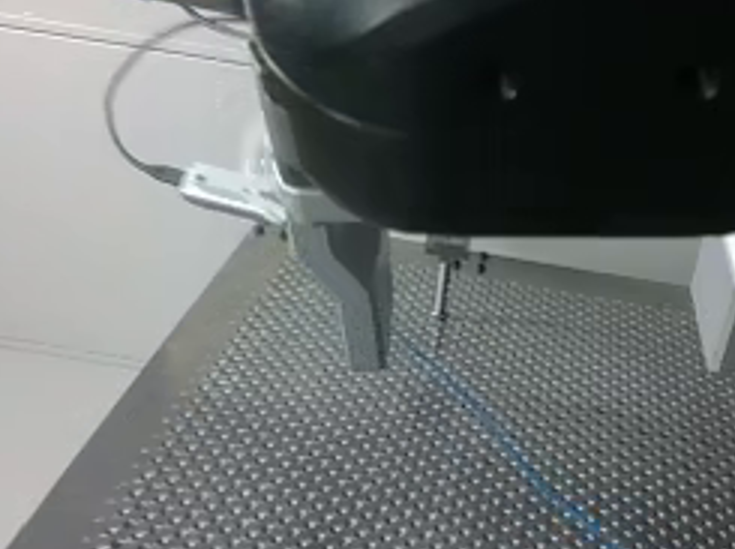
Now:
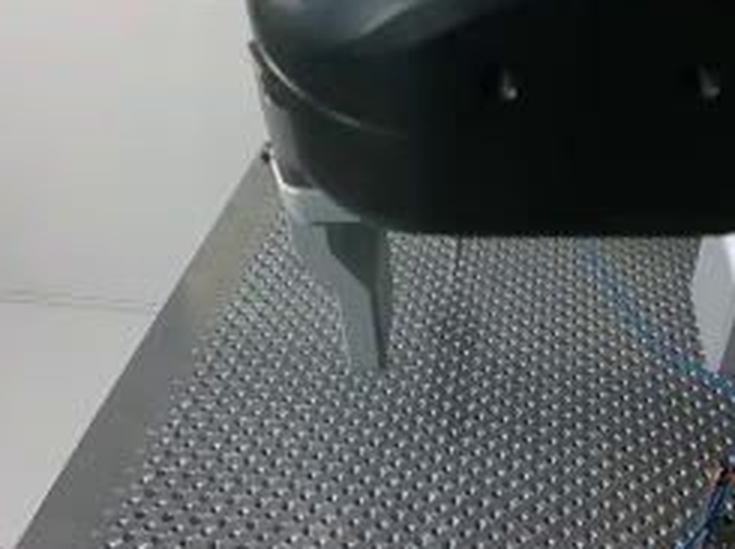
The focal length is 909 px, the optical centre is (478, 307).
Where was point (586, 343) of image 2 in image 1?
[556, 443]
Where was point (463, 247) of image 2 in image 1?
[447, 327]
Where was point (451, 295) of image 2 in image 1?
[427, 384]
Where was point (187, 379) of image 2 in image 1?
[155, 449]
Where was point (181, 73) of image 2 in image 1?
[186, 138]
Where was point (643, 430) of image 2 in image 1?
[605, 538]
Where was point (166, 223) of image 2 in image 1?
[155, 281]
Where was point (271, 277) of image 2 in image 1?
[251, 351]
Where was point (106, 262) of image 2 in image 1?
[91, 314]
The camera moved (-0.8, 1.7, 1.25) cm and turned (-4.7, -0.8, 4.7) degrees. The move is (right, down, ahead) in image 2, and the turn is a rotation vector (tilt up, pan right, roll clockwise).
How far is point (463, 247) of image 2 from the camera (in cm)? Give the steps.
Same point in image 1: (447, 327)
Lens distortion: small
With the camera's turn undone = (447, 327) rotated by (4.7, 0.8, -4.7) degrees = (458, 254)
Disparity in y = 254 - 247 = 7 px, too small to triangulate
Estimated depth: about 94.4 cm
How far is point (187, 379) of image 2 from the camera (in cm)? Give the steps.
Same point in image 1: (155, 449)
Lens distortion: small
With the camera's turn undone = (155, 449) rotated by (4.7, 0.8, -4.7) degrees = (182, 398)
Disparity in y = 398 - 379 = 19 px
Pixels from centre = 398 - 307 = 91 px
Depth = (focal length * move down - pixels from centre * move ahead) / disparity = (909 * 1.7 - 91 * 1.25) / 19 = (1545.3 - 113.75) / 19 = 1431.55 / 19 = 75.3 cm
